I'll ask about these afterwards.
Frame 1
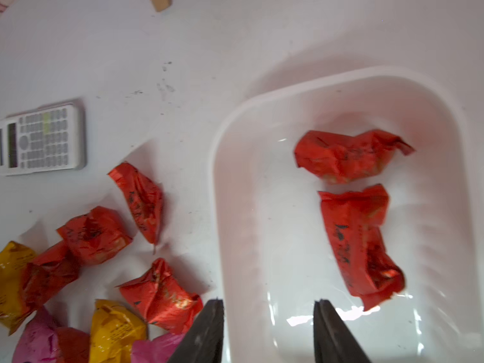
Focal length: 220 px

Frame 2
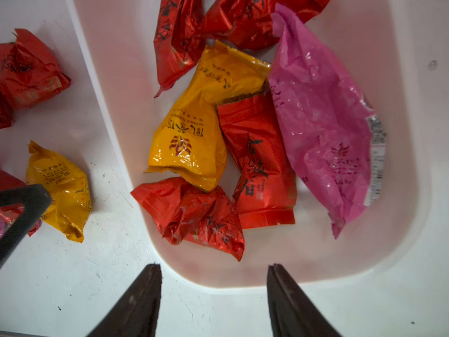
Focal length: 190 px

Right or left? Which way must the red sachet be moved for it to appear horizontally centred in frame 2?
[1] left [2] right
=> 2
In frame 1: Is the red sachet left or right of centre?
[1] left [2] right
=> 2
